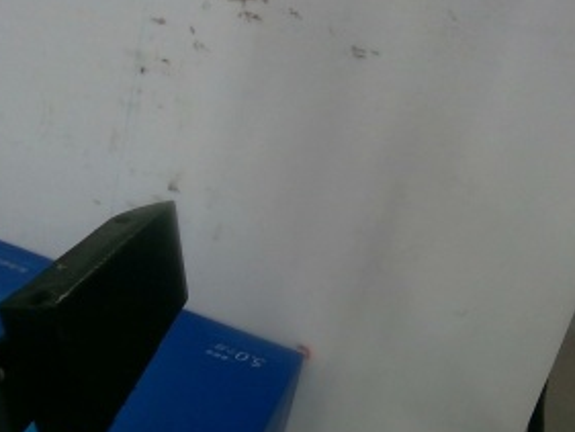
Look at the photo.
The box at 201,396 is how far from the camera? Roughly is fine.
232 millimetres
How far from the camera would you say pixel 389,244 is? Roughly is fine.
262 millimetres
checking depth order, pixel 209,398 or pixel 565,385 nearer the camera?
pixel 209,398
Determine whether pixel 41,58 is located at a distance greater than 600 millimetres from the camera. (Y/N)
N
Depth to pixel 381,422, please. Roughly is fine.
283 millimetres
If you measured from the camera, would pixel 387,373 or pixel 117,359 be closer?
pixel 117,359
Based on this photo, what's the distance between pixel 389,244 and the box at 201,396? Roughly is fine.
131 millimetres
